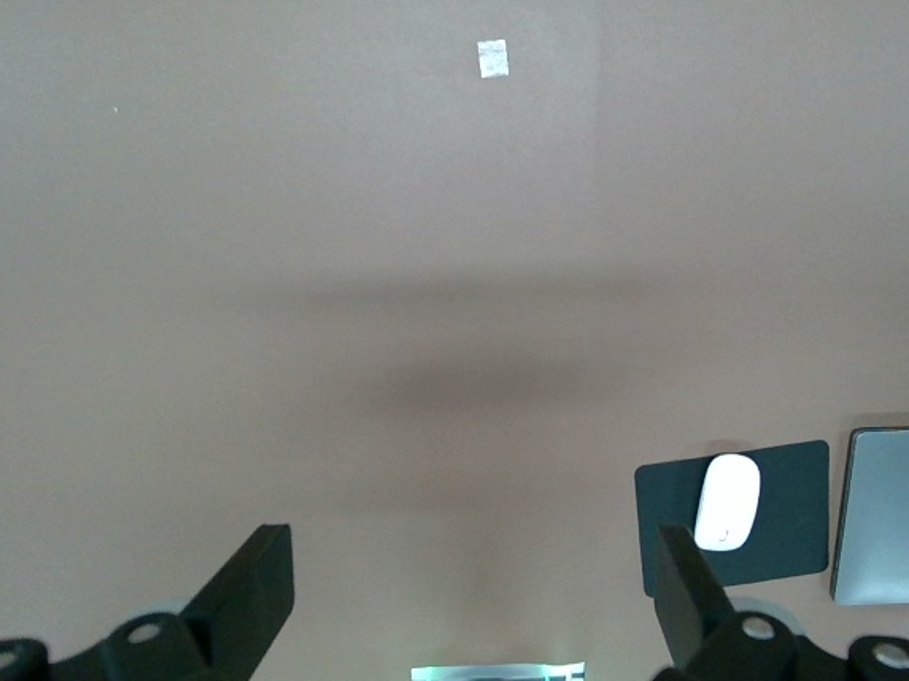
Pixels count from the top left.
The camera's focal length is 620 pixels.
1. Width of the mouse @ x=728, y=499 please.
2.3 inches
